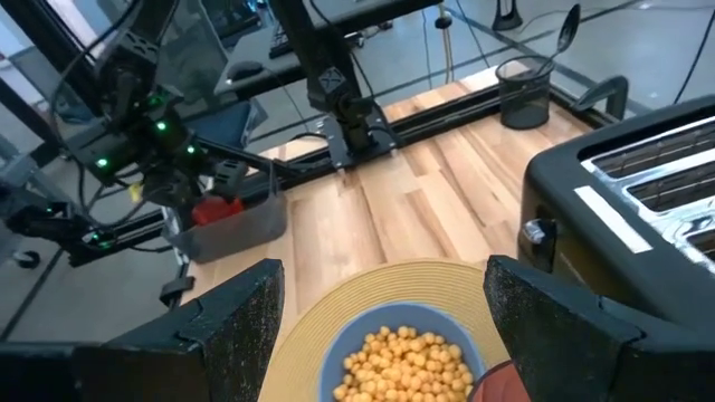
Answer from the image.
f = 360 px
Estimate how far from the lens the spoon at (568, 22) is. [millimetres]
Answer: The spoon at (568, 22) has a depth from the camera of 560 millimeters.
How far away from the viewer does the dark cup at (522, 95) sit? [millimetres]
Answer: From the lens, the dark cup at (522, 95) is about 620 millimeters away.
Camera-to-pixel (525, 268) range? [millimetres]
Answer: Looking through the camera, pixel (525, 268) is about 94 millimeters away.
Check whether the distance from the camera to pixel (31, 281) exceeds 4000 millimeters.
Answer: nope
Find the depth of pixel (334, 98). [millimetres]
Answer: The distance from the camera to pixel (334, 98) is 620 millimeters.
